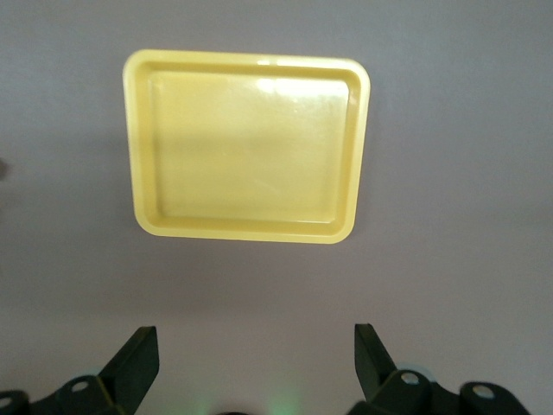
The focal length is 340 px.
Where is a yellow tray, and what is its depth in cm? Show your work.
Position in the image: (246, 142)
Endpoints: (129, 141), (361, 152)
Size in pixels = sqrt((361 - 129)^2 + (152 - 141)^2) = 232 px
Physical size ≈ 33.0 cm
Distance from the camera = focal length * physical size / size in pixels = 340 * 33.0 / 232 = 48.4 cm
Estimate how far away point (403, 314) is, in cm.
58.0
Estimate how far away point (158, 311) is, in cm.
58.8
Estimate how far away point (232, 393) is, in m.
0.640
